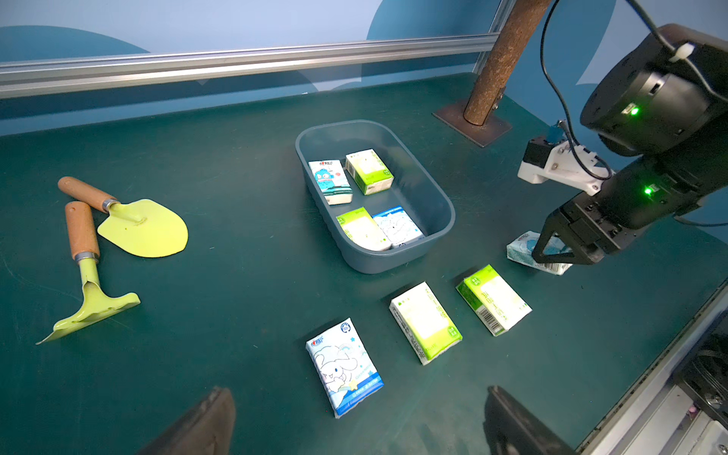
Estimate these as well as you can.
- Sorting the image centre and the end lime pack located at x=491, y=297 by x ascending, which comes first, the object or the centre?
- the centre
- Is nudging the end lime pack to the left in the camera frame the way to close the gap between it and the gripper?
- yes
